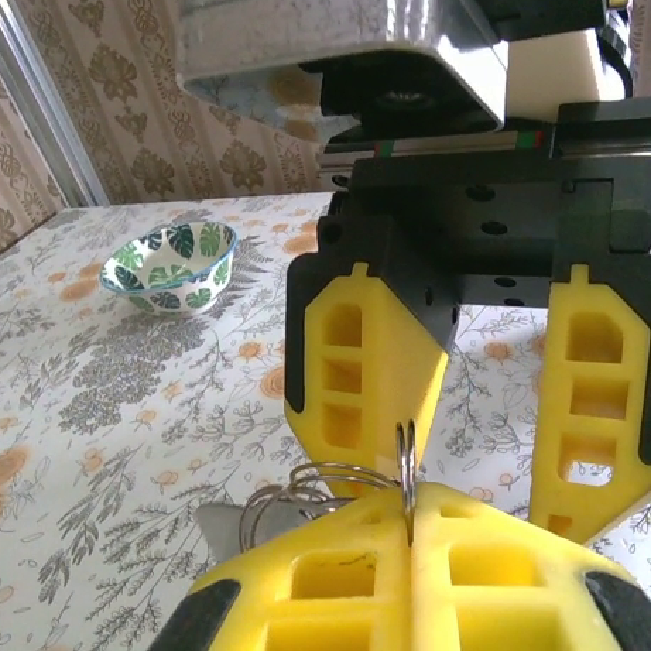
will need to grip the leaf-patterned bowl at (196, 254), how wide is it
In cm, please. Reply in plain English. Maybe 11.9cm.
How much distance separates the camera from the leaf-patterned bowl at (196, 254)? In cm, please. Reply in plain English. That's 54.7cm.
